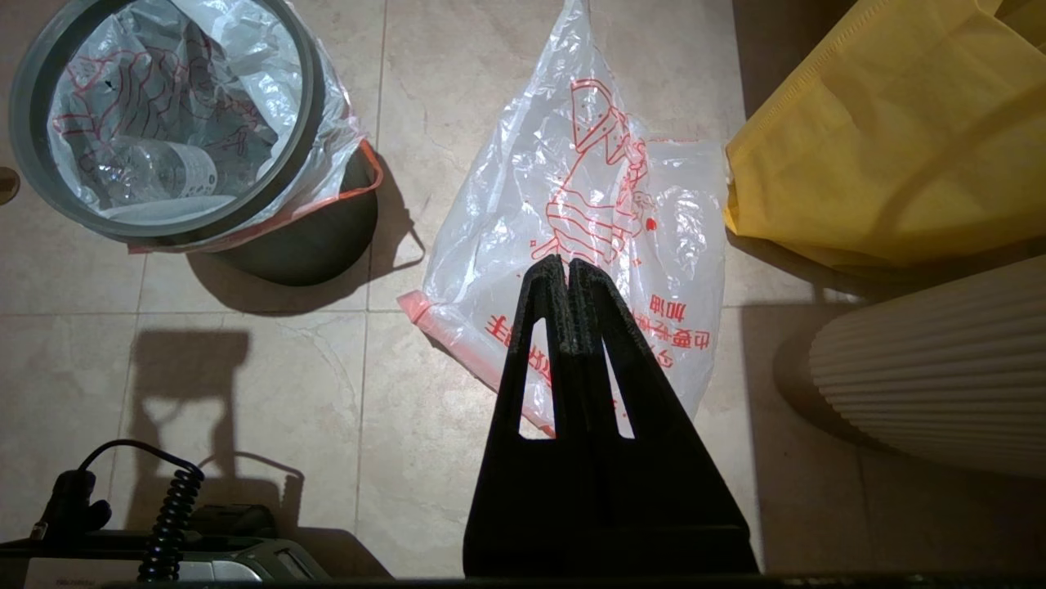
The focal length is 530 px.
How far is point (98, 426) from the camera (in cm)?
65.0
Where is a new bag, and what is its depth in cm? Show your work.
Location: (589, 187)
Endpoints: (475, 160), (722, 296)
Apparent size = √((722 − 475)² + (296 − 160)²) = 282 px
Actual size ≈ 32.9 cm
Depth = focal length × actual size / apparent size = 530 × 32.9 / 282 = 61.8 cm
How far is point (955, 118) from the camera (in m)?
0.406
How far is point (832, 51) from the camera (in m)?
0.470
